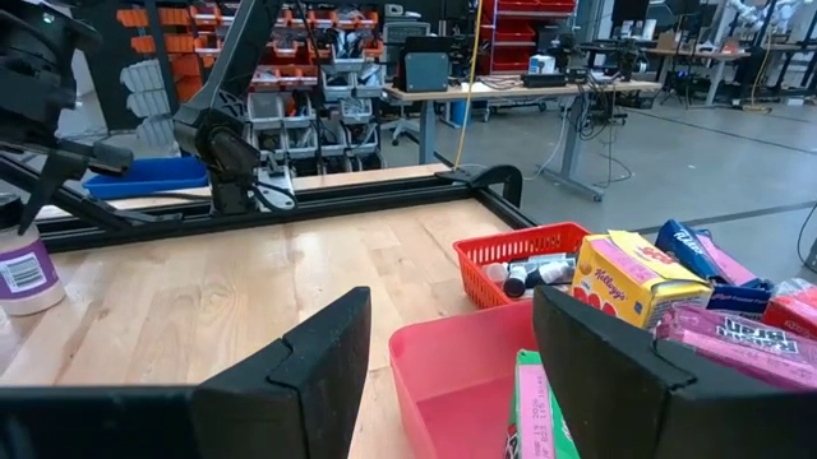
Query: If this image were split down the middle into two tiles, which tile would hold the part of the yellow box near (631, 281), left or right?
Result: Right
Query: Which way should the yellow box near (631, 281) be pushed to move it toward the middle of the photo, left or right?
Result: Left
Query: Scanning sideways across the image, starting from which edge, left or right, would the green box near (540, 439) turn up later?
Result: Left
